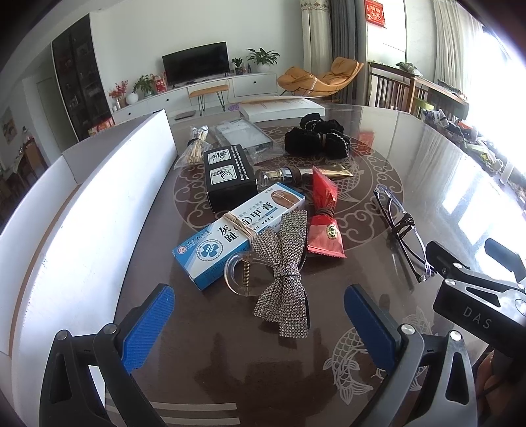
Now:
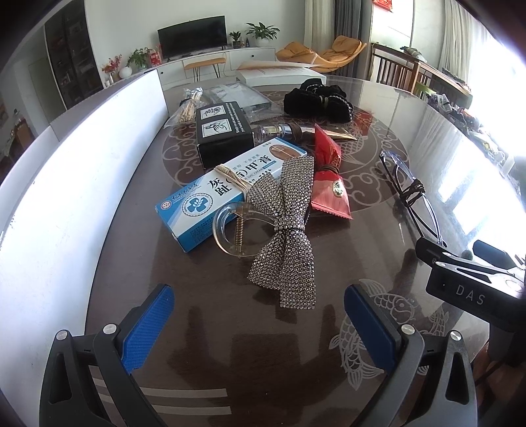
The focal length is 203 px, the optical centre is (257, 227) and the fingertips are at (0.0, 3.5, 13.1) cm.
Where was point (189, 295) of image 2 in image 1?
[205, 326]
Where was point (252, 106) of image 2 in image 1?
[255, 146]
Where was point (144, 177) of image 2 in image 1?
[158, 217]
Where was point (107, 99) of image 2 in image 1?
[120, 144]
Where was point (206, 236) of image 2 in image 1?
[217, 277]
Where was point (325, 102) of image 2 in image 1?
[323, 139]
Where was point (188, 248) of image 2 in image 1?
[202, 287]
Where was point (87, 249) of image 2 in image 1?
[110, 283]
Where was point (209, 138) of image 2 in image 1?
[217, 185]
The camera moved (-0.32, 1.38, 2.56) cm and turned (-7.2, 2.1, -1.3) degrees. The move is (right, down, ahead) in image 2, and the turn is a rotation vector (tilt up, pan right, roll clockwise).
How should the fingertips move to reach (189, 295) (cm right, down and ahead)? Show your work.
Same point in image 1: (205, 326)
Lens distortion: too large to triangulate
Depth ≈ 13.0 cm
Right of the camera ≈ -4.7 cm
Down from the camera ≈ 4.7 cm
Offset = (right, down, depth) - fingertips = (-4.7, 4.7, 13.0) - (0.0, 3.5, 13.1) = (-4.7, 1.2, -0.1) cm
If I closed now, would that point be between the fingertips? maybe
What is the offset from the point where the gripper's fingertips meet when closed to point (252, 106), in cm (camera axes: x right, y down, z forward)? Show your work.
Same point in image 1: (255, 146)
Lens distortion: too large to triangulate
Depth ≈ 27.7 cm
Right of the camera ≈ -0.8 cm
Down from the camera ≈ -19.0 cm
Offset = (right, down, depth) - fingertips = (-0.8, -19.0, 27.7) - (0.0, 3.5, 13.1) = (-0.8, -22.5, 14.6) cm
If I closed now, would that point be between the fingertips? no
